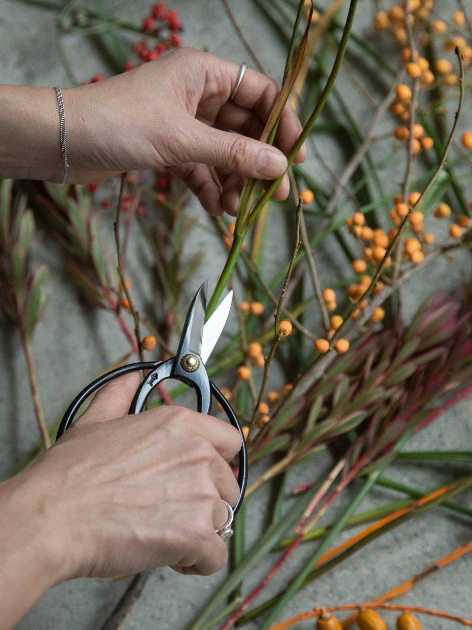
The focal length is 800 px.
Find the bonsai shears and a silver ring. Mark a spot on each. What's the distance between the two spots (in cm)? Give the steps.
Bonsai shears: pixel (186, 373), depth ≈ 47.5 cm
Silver ring: pixel (227, 525), depth ≈ 44.9 cm
Offset across the image ≈ 8.7 cm
Depth offset = 47.5 − 44.9 = 2.6 cm
Straight-line distance = √(offset across the image² + depth offset²) = √(8.7² + 2.6²) = 9.1 cm
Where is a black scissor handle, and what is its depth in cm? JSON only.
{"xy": [143, 398], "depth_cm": 46.8}
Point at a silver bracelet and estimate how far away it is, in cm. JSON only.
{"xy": [63, 133], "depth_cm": 50.2}
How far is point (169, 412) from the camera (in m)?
0.43
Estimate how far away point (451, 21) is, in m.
0.74
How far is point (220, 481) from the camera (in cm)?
43.9
